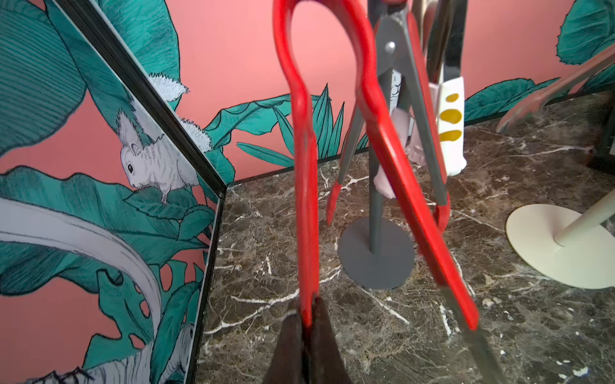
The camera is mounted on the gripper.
**If you measured from the camera, would point (443, 16) or point (218, 105) be closer?**
Point (443, 16)

**Quick check: how far is point (456, 117) from point (533, 21) (cm)?**
53.1 cm

**how much behind point (388, 331) is point (533, 21)
Report lengths in cm.**
11.0 cm

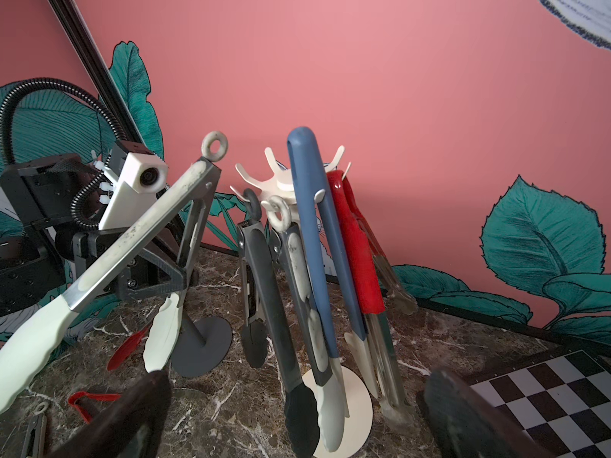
**If you measured from the camera, would point (500, 178) or point (500, 313) be closer?**
Point (500, 178)

**Quick check: how far is point (500, 313) from point (355, 245) (cm)?**
52.6 cm

**how much behind point (474, 46) is point (223, 57)
Report lengths in cm.**
16.0 cm

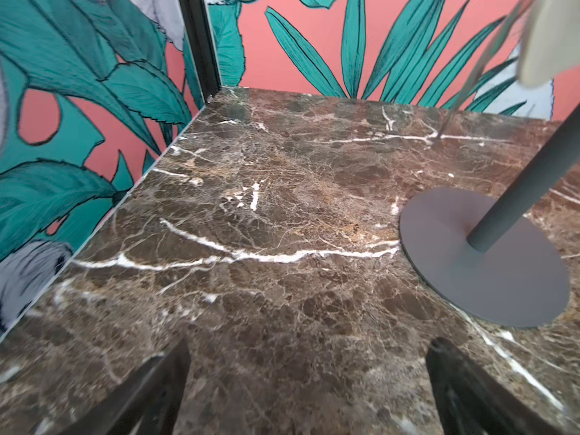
**If you measured from the camera, would point (252, 182) or point (240, 222) be closer?**
Point (240, 222)

**Quick check: how far is point (252, 182) from point (58, 95) (cm)?**
19.0 cm

**how much behind point (68, 305) is point (58, 95)
Report lengths in cm.**
4.1 cm

